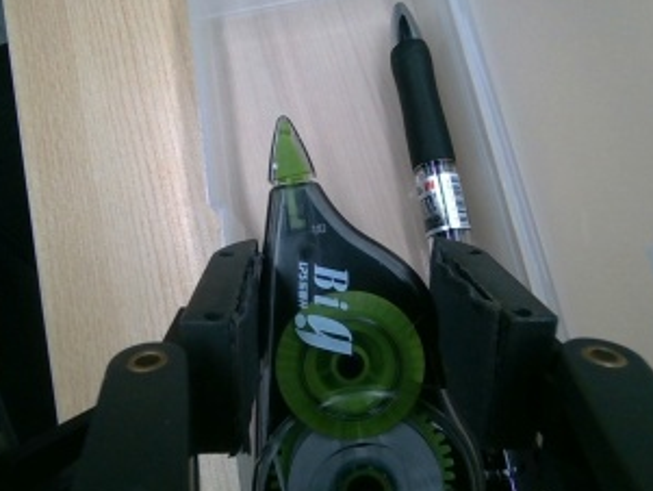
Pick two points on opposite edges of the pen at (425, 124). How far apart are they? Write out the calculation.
Actual size ≈ 1.1 cm
Edge pixels: (407, 128), (445, 120)
Apparent size = sqrt((445 - 407)^2 + (128 - 120)^2) = 39 px
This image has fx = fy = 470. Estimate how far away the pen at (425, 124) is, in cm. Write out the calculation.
Depth = focal length * actual size / apparent size = 470 * 1.1 / 39 = 13.3 cm
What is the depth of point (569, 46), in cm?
14.3
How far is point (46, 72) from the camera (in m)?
0.16
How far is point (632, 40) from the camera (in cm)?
14.1
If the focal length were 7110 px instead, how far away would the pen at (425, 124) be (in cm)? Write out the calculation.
Depth = focal length * actual size / apparent size = 7110 * 1.1 / 39 = 200.5 cm
